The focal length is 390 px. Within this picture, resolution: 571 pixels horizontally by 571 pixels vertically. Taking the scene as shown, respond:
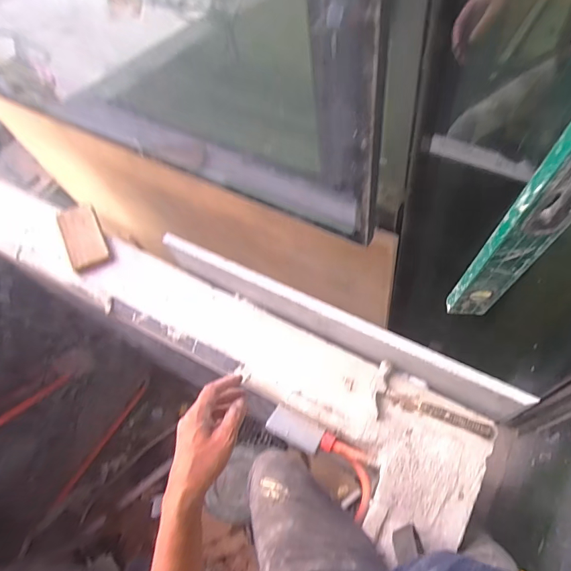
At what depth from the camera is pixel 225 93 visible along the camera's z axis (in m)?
1.807

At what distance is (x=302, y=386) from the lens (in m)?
0.762

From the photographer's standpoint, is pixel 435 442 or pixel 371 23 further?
pixel 435 442

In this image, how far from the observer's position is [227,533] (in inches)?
61.76

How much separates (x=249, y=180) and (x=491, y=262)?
678 millimetres

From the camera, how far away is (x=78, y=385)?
1741 millimetres

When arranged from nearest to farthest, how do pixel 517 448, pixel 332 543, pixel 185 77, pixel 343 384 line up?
pixel 332 543 < pixel 343 384 < pixel 517 448 < pixel 185 77

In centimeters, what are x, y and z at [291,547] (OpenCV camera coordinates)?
(1.1, 38.9, 53.9)

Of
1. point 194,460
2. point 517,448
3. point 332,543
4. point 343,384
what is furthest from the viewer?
point 517,448

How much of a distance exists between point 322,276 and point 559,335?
3.061 ft

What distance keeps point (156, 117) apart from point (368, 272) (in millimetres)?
1137

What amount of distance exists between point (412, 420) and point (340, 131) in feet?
1.641

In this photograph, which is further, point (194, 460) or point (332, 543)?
point (332, 543)

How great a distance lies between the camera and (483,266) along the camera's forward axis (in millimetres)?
443

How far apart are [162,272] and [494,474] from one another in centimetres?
129.9

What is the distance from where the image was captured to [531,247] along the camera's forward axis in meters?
0.402

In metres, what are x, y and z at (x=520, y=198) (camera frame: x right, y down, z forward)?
(0.230, -0.084, 0.356)

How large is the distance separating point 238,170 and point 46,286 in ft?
2.763

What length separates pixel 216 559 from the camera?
1.535 meters

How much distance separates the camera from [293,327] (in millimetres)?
840

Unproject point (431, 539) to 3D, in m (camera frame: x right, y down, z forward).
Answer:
(0.243, 0.422, 0.567)

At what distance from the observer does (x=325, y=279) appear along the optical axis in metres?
1.054
